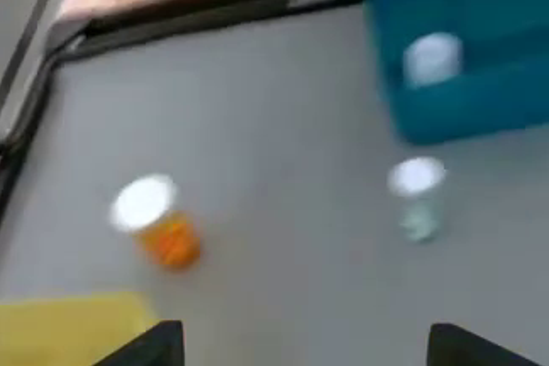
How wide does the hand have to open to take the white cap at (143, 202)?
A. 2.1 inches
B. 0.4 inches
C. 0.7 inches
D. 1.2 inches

A

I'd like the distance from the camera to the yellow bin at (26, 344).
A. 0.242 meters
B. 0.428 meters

B

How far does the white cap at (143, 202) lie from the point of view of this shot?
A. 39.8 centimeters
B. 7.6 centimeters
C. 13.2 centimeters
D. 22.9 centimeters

A

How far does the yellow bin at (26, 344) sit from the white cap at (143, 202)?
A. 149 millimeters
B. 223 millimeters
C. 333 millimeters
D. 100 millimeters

A

